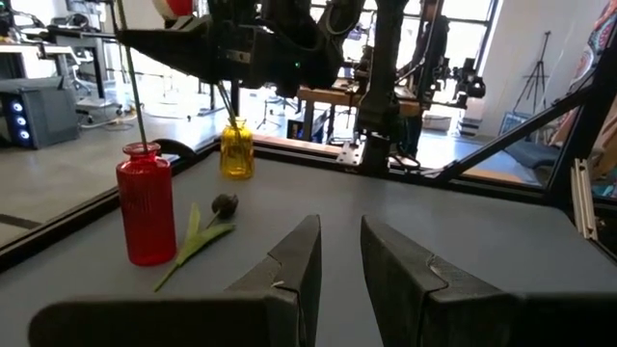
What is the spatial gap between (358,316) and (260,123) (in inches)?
134.97

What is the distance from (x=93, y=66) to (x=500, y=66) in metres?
5.316

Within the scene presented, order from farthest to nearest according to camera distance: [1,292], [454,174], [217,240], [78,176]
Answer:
[78,176]
[454,174]
[217,240]
[1,292]

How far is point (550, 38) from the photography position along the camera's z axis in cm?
396.0

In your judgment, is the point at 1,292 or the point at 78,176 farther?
the point at 78,176

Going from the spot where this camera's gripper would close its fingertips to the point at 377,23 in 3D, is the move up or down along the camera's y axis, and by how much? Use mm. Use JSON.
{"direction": "up", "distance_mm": 297}

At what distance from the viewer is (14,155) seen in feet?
8.511

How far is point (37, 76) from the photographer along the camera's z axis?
9.834ft

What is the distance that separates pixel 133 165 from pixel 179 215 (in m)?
0.156

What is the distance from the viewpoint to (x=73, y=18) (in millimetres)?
3378

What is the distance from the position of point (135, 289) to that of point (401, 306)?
32.9 cm

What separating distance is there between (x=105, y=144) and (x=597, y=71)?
3603 mm

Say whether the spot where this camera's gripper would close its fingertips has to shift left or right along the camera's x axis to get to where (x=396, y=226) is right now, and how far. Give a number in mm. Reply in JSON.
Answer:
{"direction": "right", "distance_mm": 123}

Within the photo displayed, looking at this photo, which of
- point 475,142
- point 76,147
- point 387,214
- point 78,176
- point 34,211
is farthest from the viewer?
point 475,142

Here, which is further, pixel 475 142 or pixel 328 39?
pixel 475 142

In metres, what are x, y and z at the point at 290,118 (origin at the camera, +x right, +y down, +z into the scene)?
(-0.188, -0.521, 2.793)

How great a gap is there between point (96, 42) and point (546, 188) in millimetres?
4404

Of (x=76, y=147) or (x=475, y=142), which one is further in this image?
(x=475, y=142)

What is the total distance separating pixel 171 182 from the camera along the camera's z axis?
0.346 metres

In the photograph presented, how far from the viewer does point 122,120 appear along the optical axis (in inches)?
146.92

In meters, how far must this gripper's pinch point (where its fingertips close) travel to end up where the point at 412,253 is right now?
0.037

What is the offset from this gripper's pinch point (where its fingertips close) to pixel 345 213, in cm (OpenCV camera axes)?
(4.5, 4.2, 40.2)

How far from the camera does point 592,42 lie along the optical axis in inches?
110.32

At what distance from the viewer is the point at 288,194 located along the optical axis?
0.559 meters

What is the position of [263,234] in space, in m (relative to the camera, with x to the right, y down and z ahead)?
(-0.066, 0.081, 0.432)

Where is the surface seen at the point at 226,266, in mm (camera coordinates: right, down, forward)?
(-100, 106, 364)

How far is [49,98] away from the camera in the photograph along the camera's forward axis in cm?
277.6
